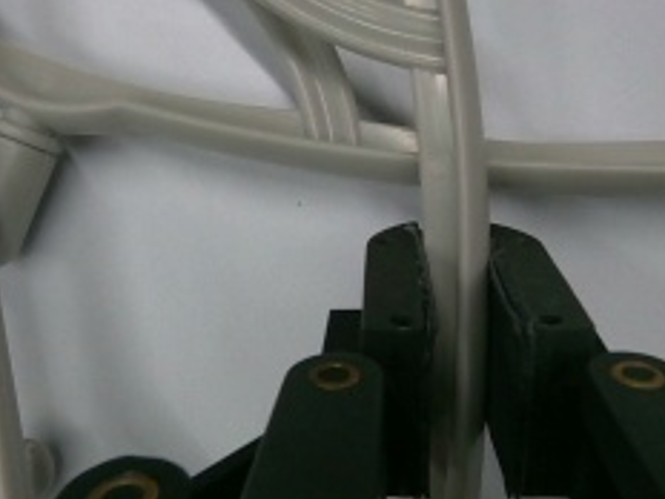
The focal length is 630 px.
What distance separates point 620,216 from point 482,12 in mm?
48

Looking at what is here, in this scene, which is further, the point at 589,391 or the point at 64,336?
the point at 64,336

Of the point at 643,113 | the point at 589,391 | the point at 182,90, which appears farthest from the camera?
the point at 182,90

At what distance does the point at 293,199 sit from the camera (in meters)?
0.12

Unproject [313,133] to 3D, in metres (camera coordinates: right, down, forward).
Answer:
(-0.003, -0.021, 0.113)

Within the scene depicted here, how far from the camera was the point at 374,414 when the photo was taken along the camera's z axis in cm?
6.1

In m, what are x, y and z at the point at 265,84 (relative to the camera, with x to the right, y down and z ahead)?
(-0.013, -0.033, 0.125)

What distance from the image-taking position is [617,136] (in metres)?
0.11

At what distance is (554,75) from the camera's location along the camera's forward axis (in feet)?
0.37

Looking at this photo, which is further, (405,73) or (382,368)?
(405,73)

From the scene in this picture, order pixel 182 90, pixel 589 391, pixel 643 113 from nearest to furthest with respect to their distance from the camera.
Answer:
pixel 589 391, pixel 643 113, pixel 182 90

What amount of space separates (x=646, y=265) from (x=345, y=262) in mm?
54

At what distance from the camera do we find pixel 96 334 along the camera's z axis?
0.405ft

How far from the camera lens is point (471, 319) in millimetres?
83

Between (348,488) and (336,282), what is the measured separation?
64 mm

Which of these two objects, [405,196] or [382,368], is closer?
[382,368]

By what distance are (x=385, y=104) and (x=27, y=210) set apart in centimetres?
7.0

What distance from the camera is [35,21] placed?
139 millimetres

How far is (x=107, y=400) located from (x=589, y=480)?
8.8 cm

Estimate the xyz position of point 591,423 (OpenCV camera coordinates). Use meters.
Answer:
(0.028, 0.018, 0.064)

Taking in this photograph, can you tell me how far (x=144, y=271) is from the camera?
124mm

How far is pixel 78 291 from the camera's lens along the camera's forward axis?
0.13 meters

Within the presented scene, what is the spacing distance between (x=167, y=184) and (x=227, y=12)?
38mm
